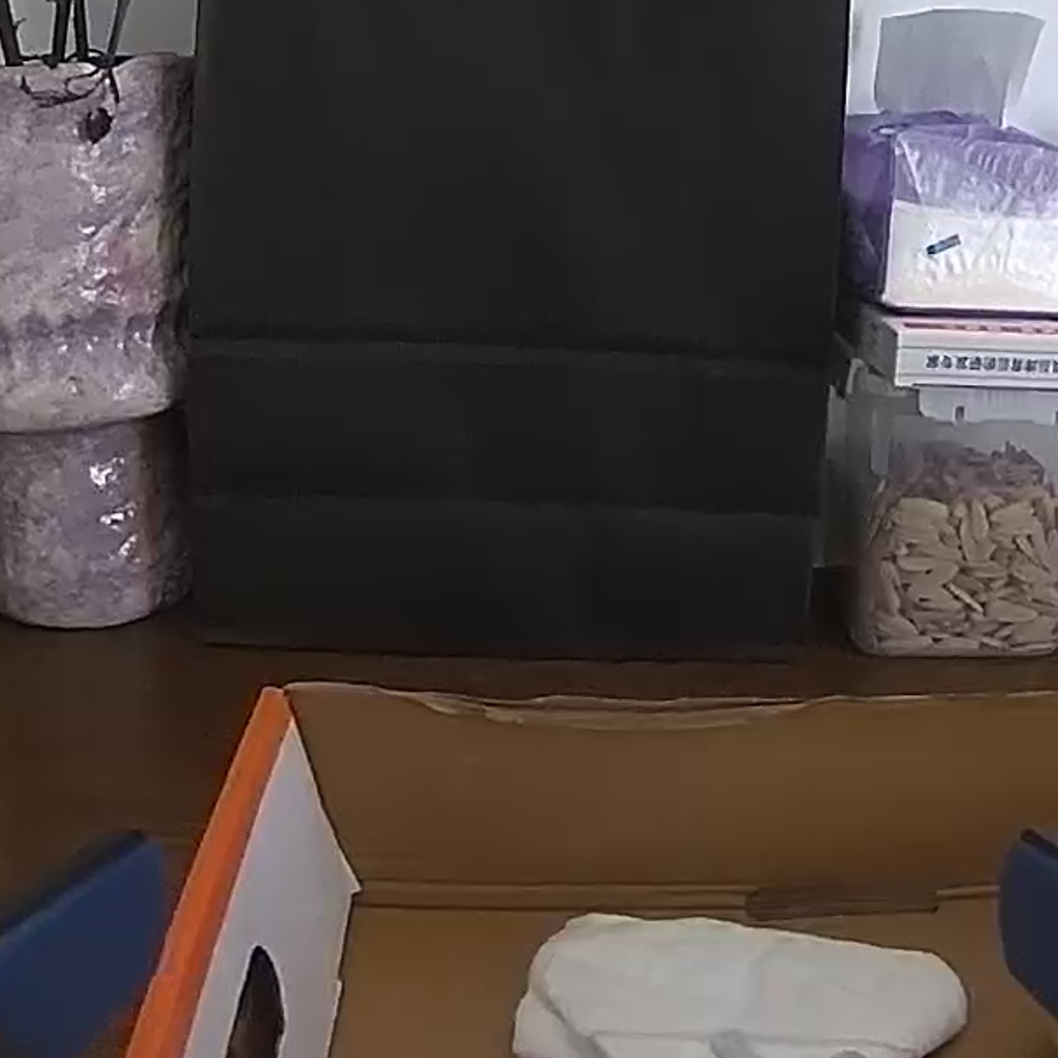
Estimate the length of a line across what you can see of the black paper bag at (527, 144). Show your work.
Physical span ≈ 24.5 cm
Edges: (196, 128), (838, 159)
Apparent span = √((838 − 196)² + (159 − 128)²) = 643 px
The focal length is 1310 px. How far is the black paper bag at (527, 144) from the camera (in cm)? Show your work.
Depth = focal length × physical span / apparent span = 1310 × 24.5 / 643 = 49.9 cm
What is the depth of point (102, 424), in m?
0.513
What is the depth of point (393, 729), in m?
0.347
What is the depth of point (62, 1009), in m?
0.107
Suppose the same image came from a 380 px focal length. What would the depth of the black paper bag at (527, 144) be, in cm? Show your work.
Depth = focal length × physical span / apparent span = 380 × 24.5 / 643 = 14.5 cm
